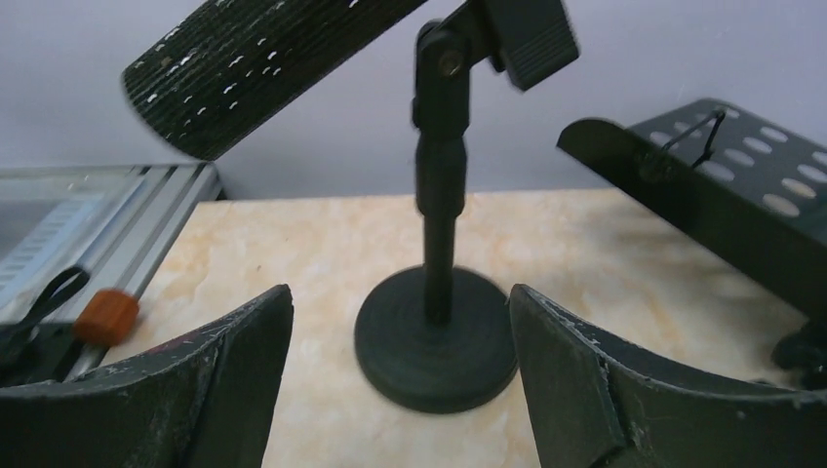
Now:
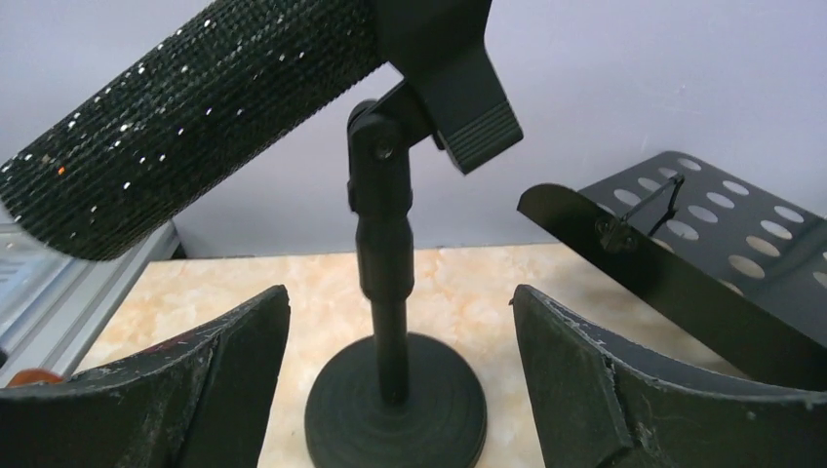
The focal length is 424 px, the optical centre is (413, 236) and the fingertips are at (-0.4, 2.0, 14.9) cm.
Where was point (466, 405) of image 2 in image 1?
[503, 328]
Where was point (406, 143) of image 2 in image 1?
[468, 63]
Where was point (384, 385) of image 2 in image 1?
[429, 306]
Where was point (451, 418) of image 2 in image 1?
[490, 338]
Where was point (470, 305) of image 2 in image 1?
[504, 244]
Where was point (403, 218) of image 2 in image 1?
[459, 138]
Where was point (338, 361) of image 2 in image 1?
[382, 289]
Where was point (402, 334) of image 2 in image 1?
[449, 256]
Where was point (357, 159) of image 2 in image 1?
[424, 75]
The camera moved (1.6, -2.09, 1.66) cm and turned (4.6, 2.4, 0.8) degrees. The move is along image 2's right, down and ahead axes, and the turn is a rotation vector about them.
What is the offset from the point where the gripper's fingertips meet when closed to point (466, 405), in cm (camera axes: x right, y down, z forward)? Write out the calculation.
Same point in image 1: (503, 328)
Lens distortion: small
With the camera's turn undone = (503, 328) rotated by (-4.6, -2.4, -0.8) degrees = (488, 362)
Shift in y = 362 − 405 = -43 px
Pixels from centre = 362 − 236 = 126 px
Depth = (focal length × move down − pixels from centre × move ahead) ÷ shift = (424 × (-2.09) − 126 × 1.66) ÷ (-43) = (-886.16 − 209.16) ÷ (-43) = -1095.32 ÷ (-43) = 25.5 cm
Right of the camera = (x − centre x) × depth ÷ focal length = (466 − 413) × 25.5 ÷ 424 = 3.2 cm
Down from the camera = (y − centre y) × depth ÷ focal length = (405 − 236) × 25.5 ÷ 424 = 10.2 cm
Offset = (right, down, depth) − fingertips = (3.2, 10.2, 25.5) − (-0.4, 2.0, 14.9) = (3.6, 8.2, 10.6) cm
Between the fingers? no
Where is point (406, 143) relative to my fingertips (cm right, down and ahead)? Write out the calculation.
Same point in image 1: (468, 63)
Lens distortion: small
With the camera's turn undone = (468, 63) rotated by (-4.6, -2.4, -0.8) degrees = (447, 102)
Shift in x = 447 − 406 = 41 px
Pixels from centre = 447 − 413 = 34 px
Depth = (focal length × move right − pixels from centre × move ahead) ÷ shift = (424 × 1.6 − 34 × 1.66) ÷ 41 = (678.4 − 56.44) ÷ 41 = 621.96 ÷ 41 = 15.2 cm
Right of the camera = (x − centre x) × depth ÷ focal length = (406 − 413) × 15.2 ÷ 424 = -0.3 cm
Down from the camera = (y − centre y) × depth ÷ focal length = (143 − 236) × 15.2 ÷ 424 = -3.3 cm
Offset = (right, down, depth) − fingertips = (-0.3, -3.3, 15.2) − (-0.4, 2.0, 14.9) = (0.1, -5.3, 0.3) cm
Between the fingers? no
